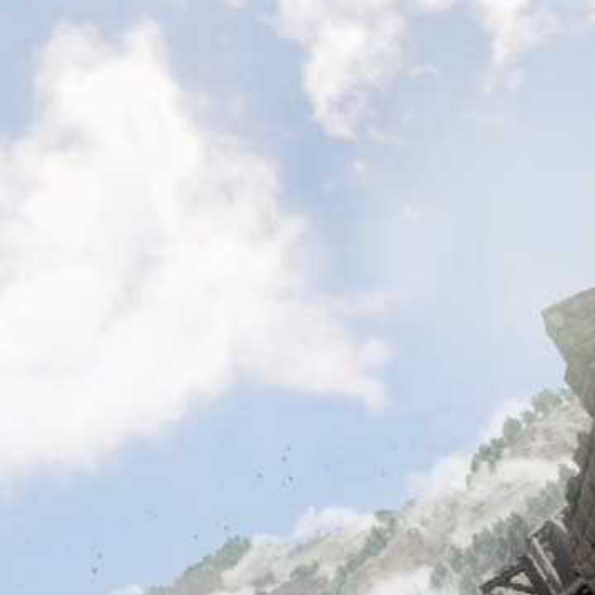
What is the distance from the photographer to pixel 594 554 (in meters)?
14.8

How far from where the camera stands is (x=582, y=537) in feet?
49.6

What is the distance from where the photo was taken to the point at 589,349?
28.8 ft

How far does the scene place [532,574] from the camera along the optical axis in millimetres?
13735

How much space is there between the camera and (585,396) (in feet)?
30.6
